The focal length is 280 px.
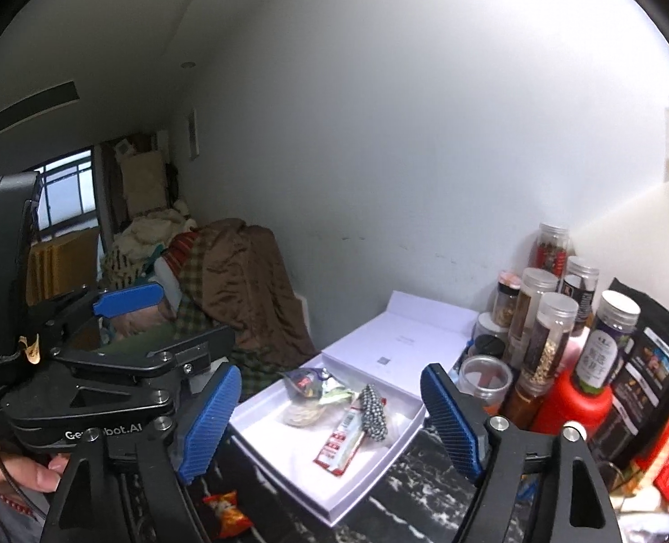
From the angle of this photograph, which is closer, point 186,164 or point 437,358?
point 437,358

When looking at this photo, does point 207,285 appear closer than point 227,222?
Yes

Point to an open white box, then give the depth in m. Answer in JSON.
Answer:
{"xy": [264, 414], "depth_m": 0.412}

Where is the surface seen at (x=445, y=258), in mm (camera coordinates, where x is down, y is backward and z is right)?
(-30, -576, 243)

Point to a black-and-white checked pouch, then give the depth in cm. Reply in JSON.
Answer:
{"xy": [374, 412], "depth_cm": 33.9}

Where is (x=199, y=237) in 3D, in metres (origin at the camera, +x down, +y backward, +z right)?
(-0.121, -0.852, -0.455)

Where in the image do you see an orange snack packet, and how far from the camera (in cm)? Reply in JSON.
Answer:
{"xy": [226, 513], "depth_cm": 22.2}

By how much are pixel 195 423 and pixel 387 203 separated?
0.648 metres

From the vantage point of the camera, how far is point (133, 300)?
0.539 ft

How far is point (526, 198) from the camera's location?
1.321 feet

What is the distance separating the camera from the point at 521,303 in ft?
1.141

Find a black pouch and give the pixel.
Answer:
(647, 378)

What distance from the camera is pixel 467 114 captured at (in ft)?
1.431

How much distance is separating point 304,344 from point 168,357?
91.9cm

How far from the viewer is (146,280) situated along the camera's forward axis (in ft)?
4.521

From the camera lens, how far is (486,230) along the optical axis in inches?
19.07

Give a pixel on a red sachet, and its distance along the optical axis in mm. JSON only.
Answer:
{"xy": [339, 446], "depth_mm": 335}

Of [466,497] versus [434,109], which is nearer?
[466,497]

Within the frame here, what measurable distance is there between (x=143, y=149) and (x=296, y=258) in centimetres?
286.5

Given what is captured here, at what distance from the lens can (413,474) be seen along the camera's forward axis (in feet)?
0.984

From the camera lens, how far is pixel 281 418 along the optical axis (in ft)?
1.361

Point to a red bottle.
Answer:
(570,403)

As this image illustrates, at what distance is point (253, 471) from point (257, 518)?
0.267ft
